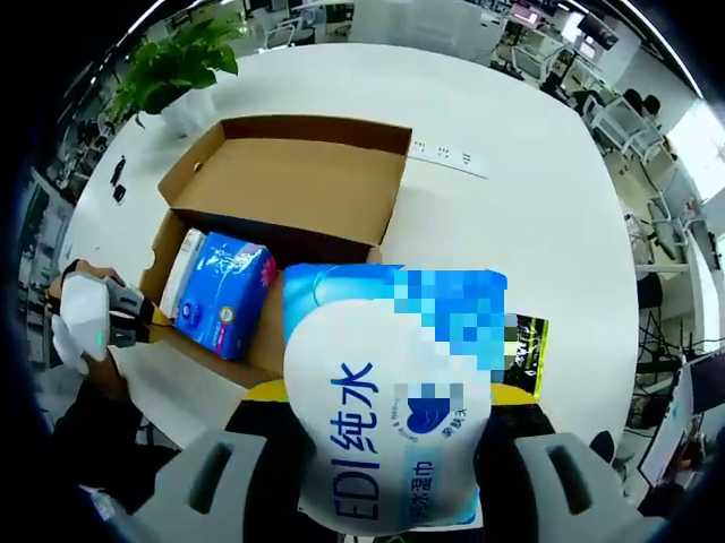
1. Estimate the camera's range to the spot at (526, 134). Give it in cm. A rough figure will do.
40 cm.
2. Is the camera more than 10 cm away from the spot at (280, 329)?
Yes.
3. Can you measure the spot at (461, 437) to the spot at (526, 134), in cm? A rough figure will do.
60 cm.
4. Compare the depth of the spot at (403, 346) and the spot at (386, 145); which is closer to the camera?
The spot at (403, 346).
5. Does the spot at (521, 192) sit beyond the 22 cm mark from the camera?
Yes.
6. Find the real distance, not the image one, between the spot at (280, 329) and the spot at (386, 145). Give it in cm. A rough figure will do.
26 cm.
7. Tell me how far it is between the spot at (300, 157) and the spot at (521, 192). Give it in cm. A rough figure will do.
36 cm.
